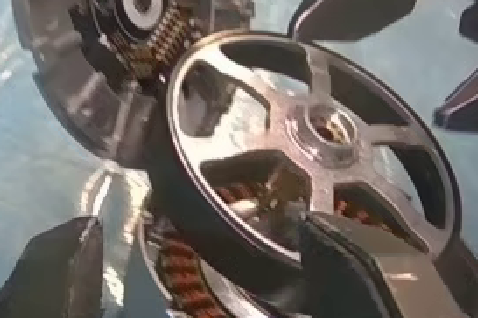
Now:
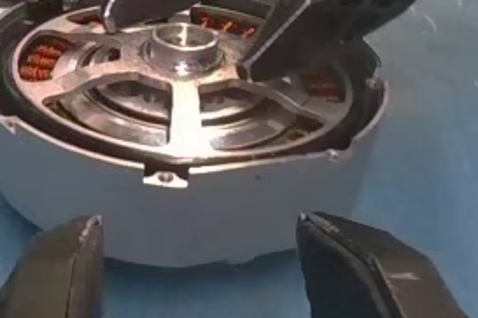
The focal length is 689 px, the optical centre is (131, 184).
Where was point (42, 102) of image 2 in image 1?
moved
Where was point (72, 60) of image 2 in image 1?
moved
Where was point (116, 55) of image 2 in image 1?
moved
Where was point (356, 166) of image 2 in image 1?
out of view
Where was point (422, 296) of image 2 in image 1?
on the gripper
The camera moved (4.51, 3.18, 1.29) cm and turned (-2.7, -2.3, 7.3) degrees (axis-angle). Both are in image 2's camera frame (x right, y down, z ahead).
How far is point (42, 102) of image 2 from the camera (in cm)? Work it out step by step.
In image 1: it moved, so can't triangulate
Estimated depth ~ 14.6 cm
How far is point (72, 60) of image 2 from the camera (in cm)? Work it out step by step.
In image 1: it moved, so can't triangulate
Estimated depth ~ 16.1 cm
